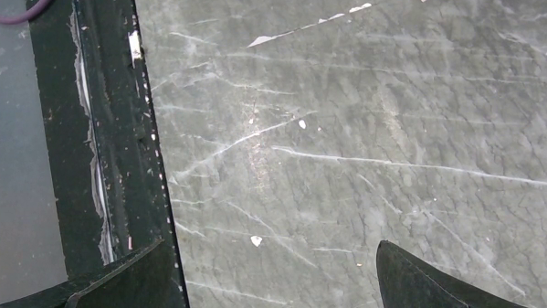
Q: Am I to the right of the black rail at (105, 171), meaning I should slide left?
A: Yep.
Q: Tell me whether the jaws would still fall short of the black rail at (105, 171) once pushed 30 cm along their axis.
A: Nope.
